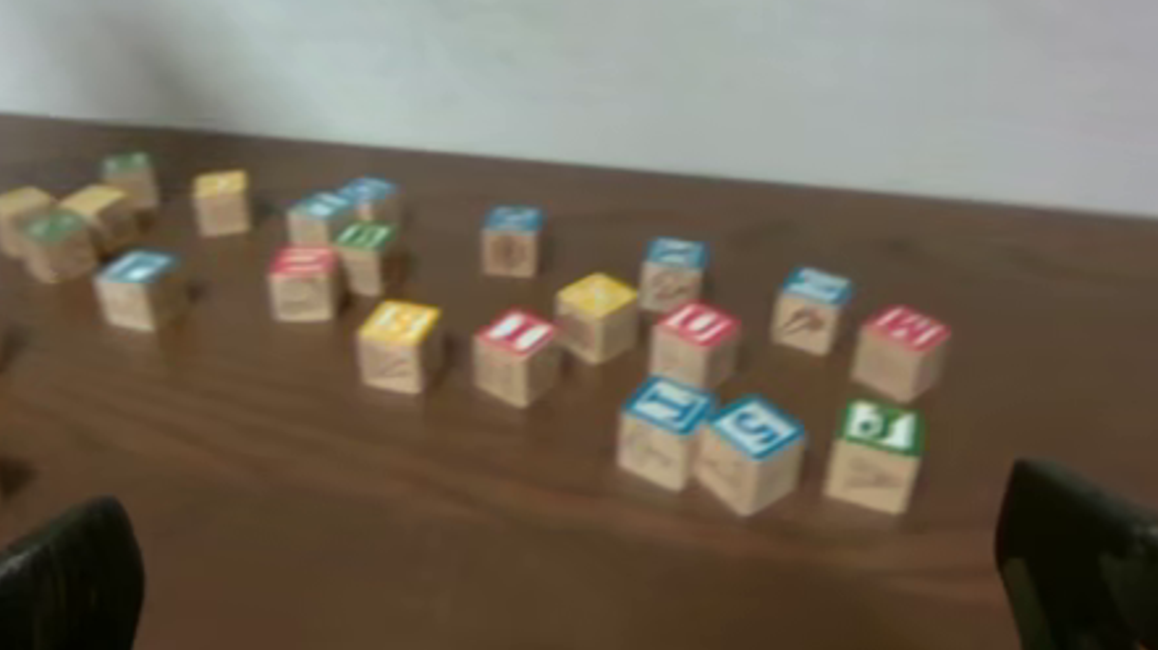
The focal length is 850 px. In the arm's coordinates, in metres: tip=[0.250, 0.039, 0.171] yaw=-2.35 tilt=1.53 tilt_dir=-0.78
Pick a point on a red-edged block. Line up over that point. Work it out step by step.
Red-edged block: at (695, 334)
Spot straight below the gripper: below the image
Offset right in the image ≈ 0.068 m
Offset up in the image ≈ 0.267 m
Image right, in the arm's axes = (cos(yaw), sin(yaw)) = (cos(-2.35), sin(-2.35)) = (-0.703, -0.711)
Image up, in the arm's axes = (-sin(yaw), cos(yaw)) = (0.711, -0.703)
Move = offset right · image right + offset up · image up = 0.068 · (-0.703, -0.711) + 0.267 · (0.711, -0.703) = (0.142, -0.236) m
Goal = tip + move = (0.250, 0.039) + (0.142, -0.236) = (0.392, -0.197) m
Length of the move = √(0.142² + (-0.236)²) = 0.275 m
Already lined up (within 0.02 m)? 0.275 ≥ 0.02, so no
